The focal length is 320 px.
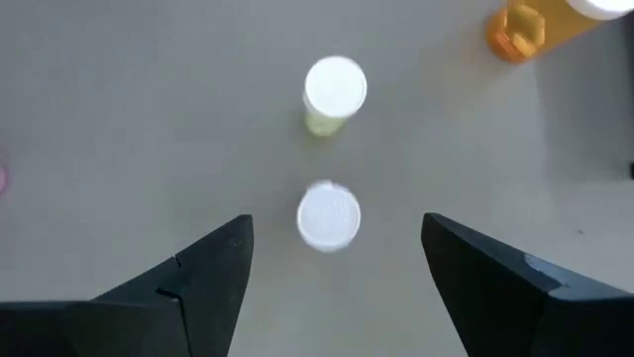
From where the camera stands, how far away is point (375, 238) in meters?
0.18

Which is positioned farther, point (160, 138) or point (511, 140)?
point (511, 140)

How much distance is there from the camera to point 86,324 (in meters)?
0.04

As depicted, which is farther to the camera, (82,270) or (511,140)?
(511,140)

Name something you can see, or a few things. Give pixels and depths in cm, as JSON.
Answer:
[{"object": "white-capped bottle", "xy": [329, 215], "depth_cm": 12.1}]

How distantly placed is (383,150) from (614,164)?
0.14m

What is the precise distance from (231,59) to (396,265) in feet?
0.45

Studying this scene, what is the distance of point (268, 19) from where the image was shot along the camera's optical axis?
0.565 feet

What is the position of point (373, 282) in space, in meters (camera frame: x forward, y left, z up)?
(0.176, -0.028, -0.054)

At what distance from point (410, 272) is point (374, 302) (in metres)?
0.03

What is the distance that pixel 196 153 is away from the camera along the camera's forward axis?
0.17 m

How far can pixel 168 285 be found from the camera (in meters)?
0.06

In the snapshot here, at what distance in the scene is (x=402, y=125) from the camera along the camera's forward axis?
0.18 m

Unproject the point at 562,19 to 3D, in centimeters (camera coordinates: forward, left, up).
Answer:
(15.8, -11.6, 7.8)

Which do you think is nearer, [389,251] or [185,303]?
[185,303]

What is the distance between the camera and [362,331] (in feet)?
0.57

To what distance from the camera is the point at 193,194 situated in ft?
0.54

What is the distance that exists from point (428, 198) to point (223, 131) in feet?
0.37
